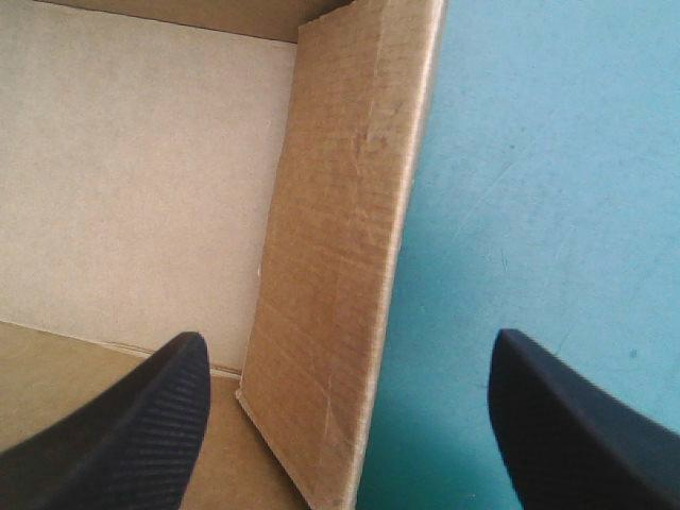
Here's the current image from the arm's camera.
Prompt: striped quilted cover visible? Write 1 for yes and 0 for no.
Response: 0

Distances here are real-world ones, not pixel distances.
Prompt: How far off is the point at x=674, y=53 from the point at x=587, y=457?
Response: 236 mm.

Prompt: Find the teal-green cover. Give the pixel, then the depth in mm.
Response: x=542, y=159, 255 mm

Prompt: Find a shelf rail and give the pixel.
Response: There isn't a shelf rail in this view.

